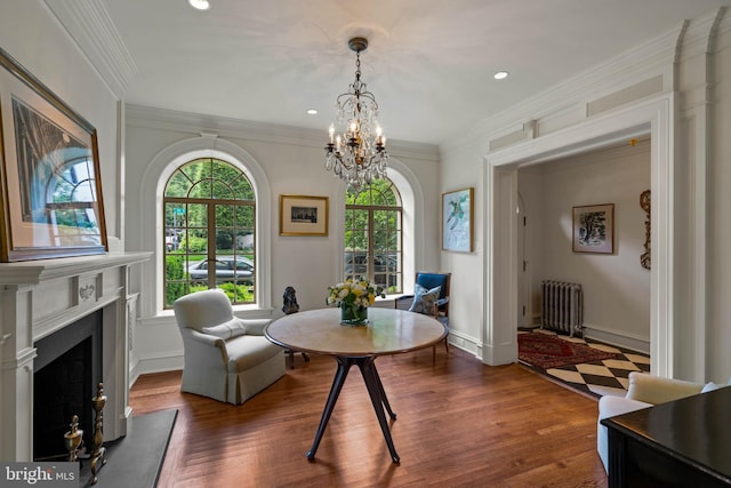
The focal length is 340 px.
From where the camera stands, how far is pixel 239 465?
6.85 feet

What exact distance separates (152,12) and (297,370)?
10.6ft

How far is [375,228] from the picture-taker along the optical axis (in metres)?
4.95

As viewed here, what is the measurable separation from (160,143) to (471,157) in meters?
3.56

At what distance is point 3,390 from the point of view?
1185 millimetres

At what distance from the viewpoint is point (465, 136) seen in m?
4.25

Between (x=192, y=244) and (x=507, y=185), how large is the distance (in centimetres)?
371

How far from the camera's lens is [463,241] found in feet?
14.1

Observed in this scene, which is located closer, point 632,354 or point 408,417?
point 408,417

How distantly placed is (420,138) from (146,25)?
321 centimetres

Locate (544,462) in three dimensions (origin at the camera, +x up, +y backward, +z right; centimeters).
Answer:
(-136, -212, 112)

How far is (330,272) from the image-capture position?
171 inches

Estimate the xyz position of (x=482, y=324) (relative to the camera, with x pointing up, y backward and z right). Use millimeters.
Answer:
(-932, -3951, 1365)

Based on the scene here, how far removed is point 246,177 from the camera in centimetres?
418

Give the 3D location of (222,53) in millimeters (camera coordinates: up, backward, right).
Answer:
(1365, -2426, -1026)

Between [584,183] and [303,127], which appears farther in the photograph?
[584,183]

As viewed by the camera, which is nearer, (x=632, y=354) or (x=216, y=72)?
(x=216, y=72)

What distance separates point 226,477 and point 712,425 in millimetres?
2234

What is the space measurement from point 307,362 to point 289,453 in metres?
1.70

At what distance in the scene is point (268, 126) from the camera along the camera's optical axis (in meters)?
3.99

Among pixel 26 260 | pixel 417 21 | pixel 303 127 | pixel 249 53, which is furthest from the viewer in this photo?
pixel 303 127

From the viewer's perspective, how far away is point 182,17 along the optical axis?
2.03 m

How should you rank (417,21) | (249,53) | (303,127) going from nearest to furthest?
1. (417,21)
2. (249,53)
3. (303,127)
